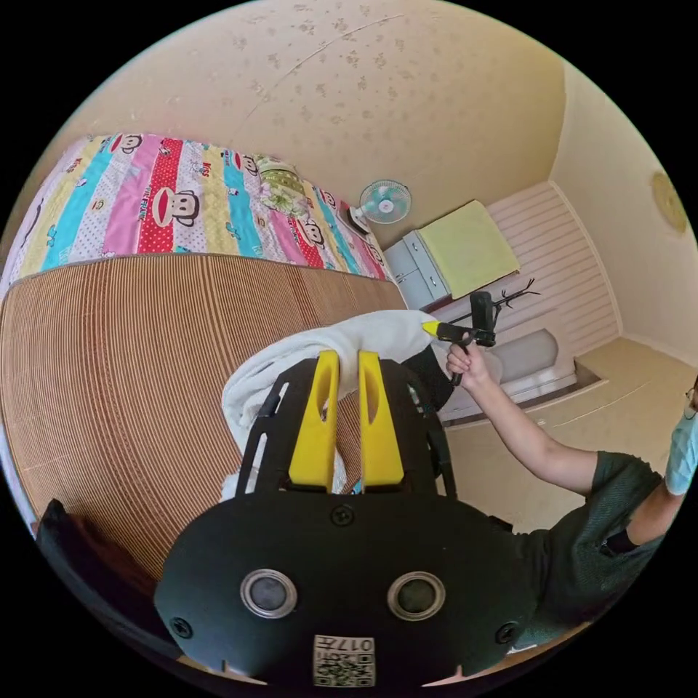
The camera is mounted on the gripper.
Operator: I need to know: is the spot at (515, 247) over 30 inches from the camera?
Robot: yes
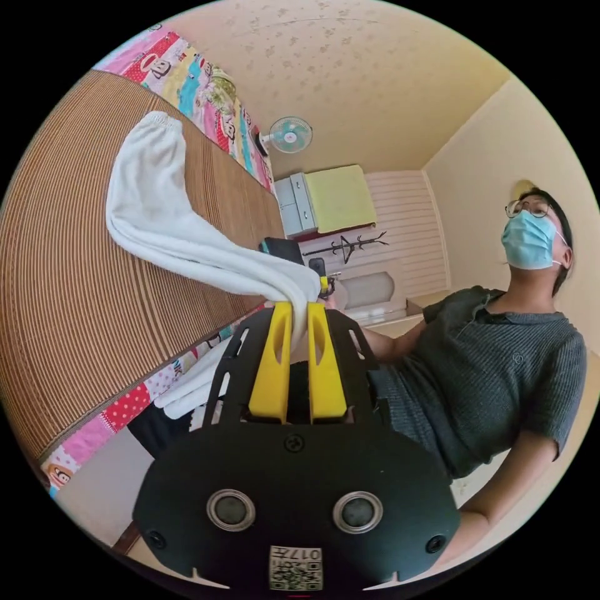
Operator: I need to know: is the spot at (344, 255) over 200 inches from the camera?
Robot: no
